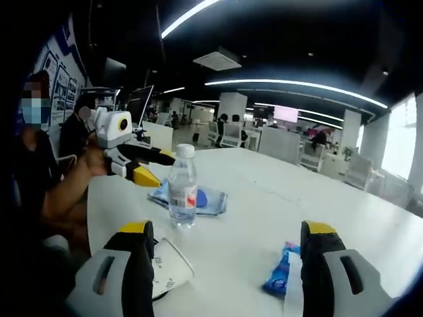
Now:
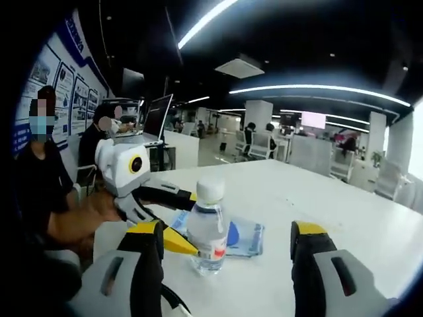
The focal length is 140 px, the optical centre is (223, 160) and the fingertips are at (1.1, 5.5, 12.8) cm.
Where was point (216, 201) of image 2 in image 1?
[187, 157]
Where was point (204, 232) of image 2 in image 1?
[177, 180]
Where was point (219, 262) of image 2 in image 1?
[191, 212]
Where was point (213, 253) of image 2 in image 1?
[187, 201]
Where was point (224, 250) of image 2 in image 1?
[195, 200]
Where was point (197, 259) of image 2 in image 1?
[174, 208]
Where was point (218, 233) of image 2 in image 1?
[189, 181]
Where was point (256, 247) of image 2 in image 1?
[220, 207]
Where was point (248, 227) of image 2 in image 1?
[215, 194]
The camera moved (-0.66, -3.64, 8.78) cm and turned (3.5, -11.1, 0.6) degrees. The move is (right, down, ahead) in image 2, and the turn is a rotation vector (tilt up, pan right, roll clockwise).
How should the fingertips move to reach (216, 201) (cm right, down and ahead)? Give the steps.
Same point in image 1: (187, 157)
Lens distortion: small
Without the rotation = (187, 157) rotated by (-3.5, 11.1, -0.6) degrees = (215, 166)
Disparity in y = 166 - 201 = -35 px
Pixels from centre = 166 - 160 = 6 px
Depth = (focal length * move down - pixels from centre * move ahead) / disparity = (140 * (-3.64) - 6 * 8.78) / (-35) = (-509.6 - 52.68) / (-35) = -562.28 / (-35) = 16.1 cm
Right of the camera = (x - centre x) * depth / focal length = (216 - 223) * 16.1 / 140 = -0.8 cm
Down from the camera = (y - centre y) * depth / focal length = (201 - 160) * 16.1 / 140 = 4.7 cm
Offset = (right, down, depth) - fingertips = (-0.8, 4.7, 16.1) - (1.1, 5.5, 12.8) = (-1.9, -0.8, 3.3) cm
Between the fingers? no
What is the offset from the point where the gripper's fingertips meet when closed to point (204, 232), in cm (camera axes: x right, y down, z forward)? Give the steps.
Same point in image 1: (177, 180)
Lens distortion: too large to triangulate
Estimated depth ≈ 15.1 cm
Right of the camera ≈ -2.3 cm
Down from the camera ≈ 8.5 cm
Offset = (right, down, depth) - fingertips = (-2.3, 8.5, 15.1) - (1.1, 5.5, 12.8) = (-3.4, 3.0, 2.3) cm
Between the fingers? no
